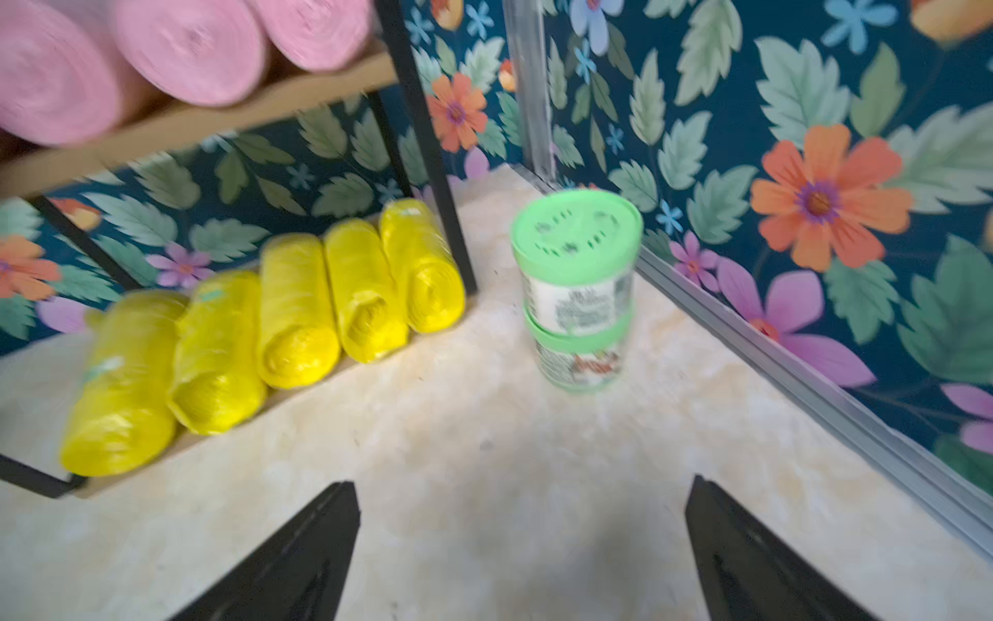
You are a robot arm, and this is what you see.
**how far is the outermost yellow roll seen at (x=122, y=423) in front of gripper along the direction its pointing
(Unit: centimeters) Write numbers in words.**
ten centimetres

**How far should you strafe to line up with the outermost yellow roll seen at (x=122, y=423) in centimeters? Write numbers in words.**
twenty-four centimetres left

